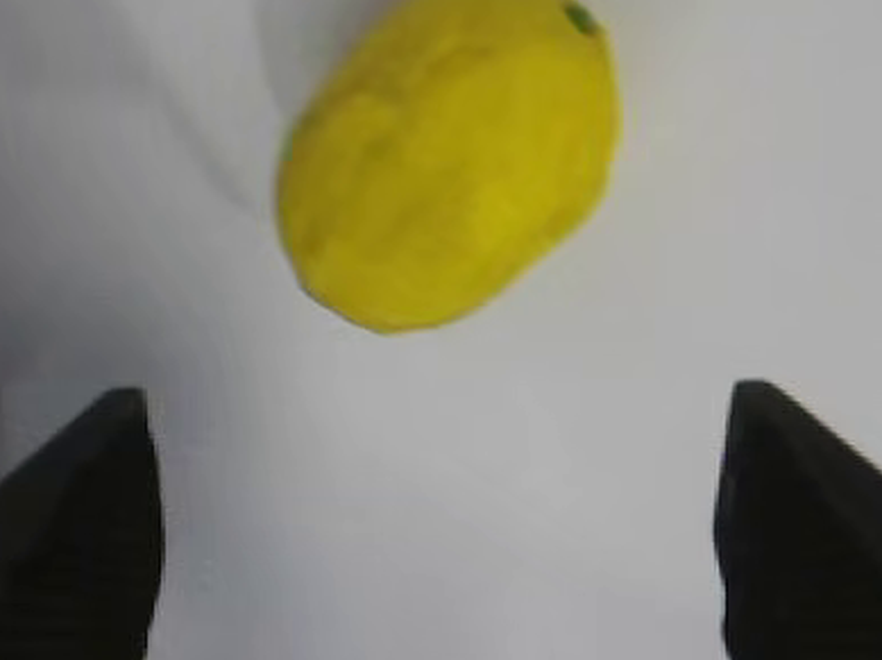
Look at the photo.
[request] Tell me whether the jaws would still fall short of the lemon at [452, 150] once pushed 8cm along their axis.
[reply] No
